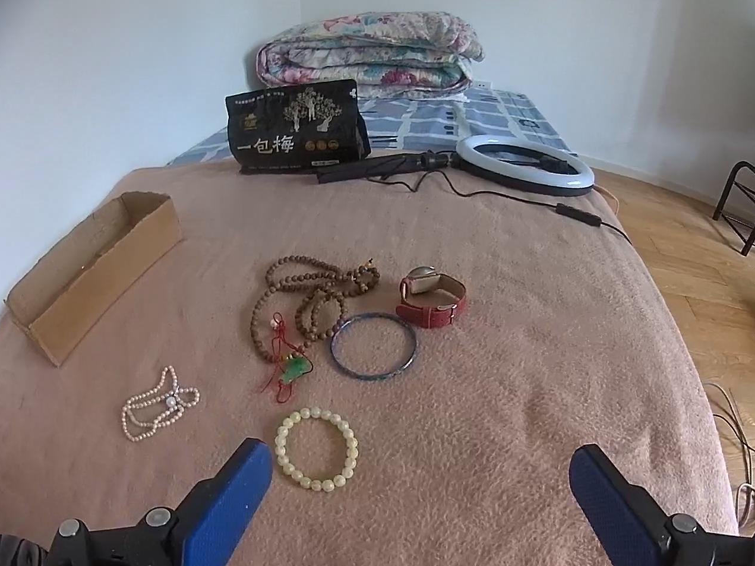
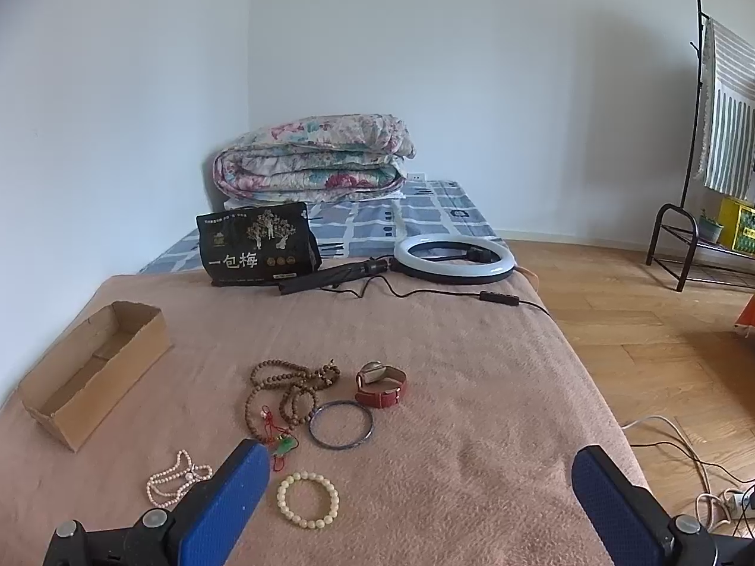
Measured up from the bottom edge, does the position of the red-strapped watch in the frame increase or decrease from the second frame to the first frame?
increase

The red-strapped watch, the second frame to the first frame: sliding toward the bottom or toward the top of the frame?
toward the top

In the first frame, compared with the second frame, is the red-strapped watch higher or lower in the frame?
higher

